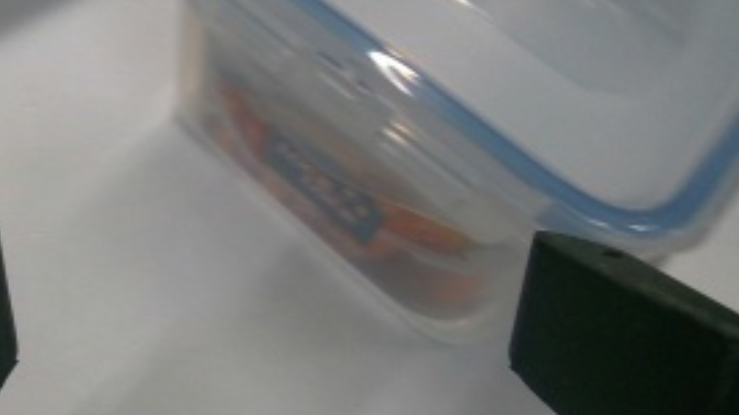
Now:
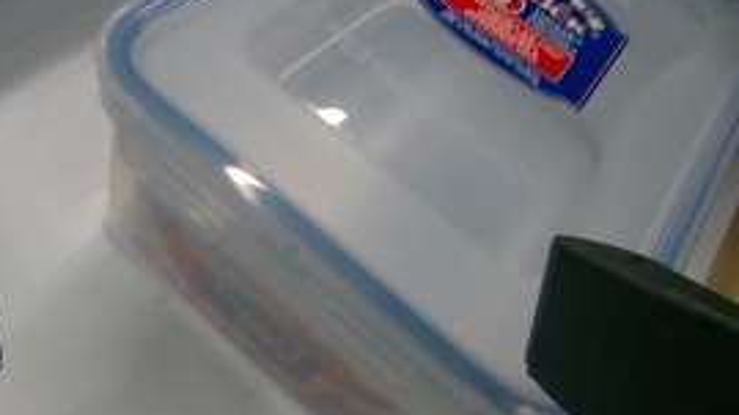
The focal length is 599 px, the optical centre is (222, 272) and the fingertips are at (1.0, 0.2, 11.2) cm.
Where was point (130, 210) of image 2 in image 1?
[199, 83]
